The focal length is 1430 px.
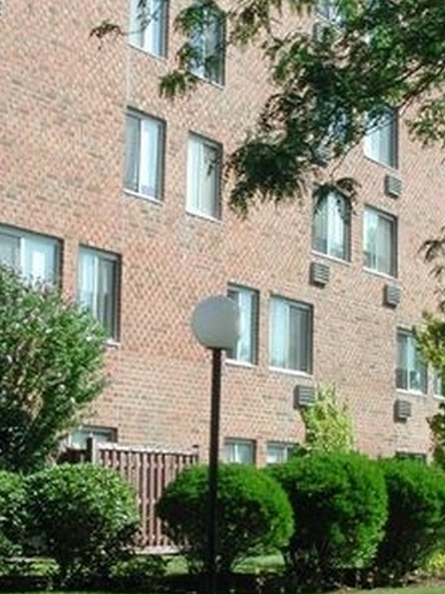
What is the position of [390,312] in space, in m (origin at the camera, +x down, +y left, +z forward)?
(0.35, -3.86, 32.93)

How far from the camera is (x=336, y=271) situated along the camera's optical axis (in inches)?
1205

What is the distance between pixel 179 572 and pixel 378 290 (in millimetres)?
15970

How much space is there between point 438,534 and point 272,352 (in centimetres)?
1112

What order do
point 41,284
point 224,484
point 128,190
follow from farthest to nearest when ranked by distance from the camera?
point 128,190 → point 41,284 → point 224,484

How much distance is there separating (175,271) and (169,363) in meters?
1.67

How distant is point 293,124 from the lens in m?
10.8

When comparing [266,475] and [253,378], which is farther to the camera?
[253,378]

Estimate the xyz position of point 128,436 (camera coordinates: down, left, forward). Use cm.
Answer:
(231, 155, 2364)

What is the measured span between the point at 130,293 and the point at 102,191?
6.00 ft

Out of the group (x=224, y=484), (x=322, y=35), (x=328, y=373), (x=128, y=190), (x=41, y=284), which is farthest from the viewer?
(x=328, y=373)

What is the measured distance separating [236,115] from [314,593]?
13.4 meters

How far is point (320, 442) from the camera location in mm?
27240

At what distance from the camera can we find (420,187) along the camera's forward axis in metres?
33.9

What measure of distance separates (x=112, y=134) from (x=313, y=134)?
13401 mm

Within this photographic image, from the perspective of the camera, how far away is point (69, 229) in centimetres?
2272

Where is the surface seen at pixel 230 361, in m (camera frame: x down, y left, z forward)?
(1.20, -0.15, 26.64)

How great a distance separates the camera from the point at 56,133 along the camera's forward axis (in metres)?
22.6

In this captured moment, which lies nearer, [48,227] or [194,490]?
[194,490]

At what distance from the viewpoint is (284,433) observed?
92.0 ft

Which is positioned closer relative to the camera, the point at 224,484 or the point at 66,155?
the point at 224,484

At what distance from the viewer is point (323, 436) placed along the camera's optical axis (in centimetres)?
2740

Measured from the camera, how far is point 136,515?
1646cm
